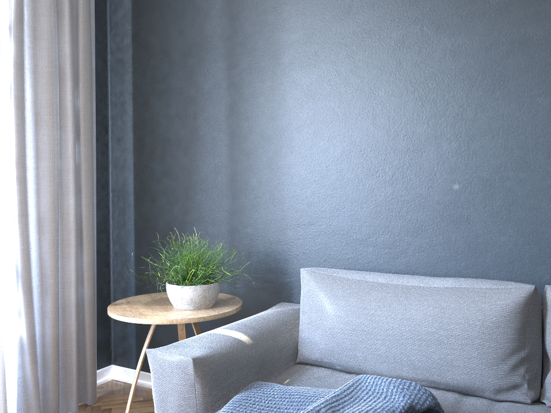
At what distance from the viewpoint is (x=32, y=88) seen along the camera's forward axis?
2244mm

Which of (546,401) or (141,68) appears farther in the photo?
(141,68)

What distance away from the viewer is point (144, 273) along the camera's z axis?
9.05ft

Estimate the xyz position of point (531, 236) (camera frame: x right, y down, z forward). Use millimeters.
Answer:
(971, 84, 1811)

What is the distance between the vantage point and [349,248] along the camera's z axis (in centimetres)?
216

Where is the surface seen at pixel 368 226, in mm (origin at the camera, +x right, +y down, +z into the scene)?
(411, 53, 2114)

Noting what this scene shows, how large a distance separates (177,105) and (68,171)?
0.67 meters

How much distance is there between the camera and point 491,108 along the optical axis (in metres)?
1.86

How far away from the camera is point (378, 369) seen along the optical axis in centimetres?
170

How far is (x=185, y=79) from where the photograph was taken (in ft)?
8.47

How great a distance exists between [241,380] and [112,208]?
5.33 feet

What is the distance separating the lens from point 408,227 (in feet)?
6.66

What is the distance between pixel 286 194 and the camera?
2.30 metres

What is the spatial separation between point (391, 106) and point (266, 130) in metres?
0.62

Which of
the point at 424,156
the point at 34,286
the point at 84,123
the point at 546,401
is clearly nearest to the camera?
the point at 546,401

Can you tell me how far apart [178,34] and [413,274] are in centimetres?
176

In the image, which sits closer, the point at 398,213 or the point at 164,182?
the point at 398,213

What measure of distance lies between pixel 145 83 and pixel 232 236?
1037 mm

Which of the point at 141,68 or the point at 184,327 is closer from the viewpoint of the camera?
the point at 184,327

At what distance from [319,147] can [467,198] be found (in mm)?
685

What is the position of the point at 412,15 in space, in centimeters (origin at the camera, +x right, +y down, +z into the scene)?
(58, -83, 200)

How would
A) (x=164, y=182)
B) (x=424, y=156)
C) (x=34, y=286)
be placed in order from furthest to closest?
(x=164, y=182) → (x=34, y=286) → (x=424, y=156)

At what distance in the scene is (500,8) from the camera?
184 cm
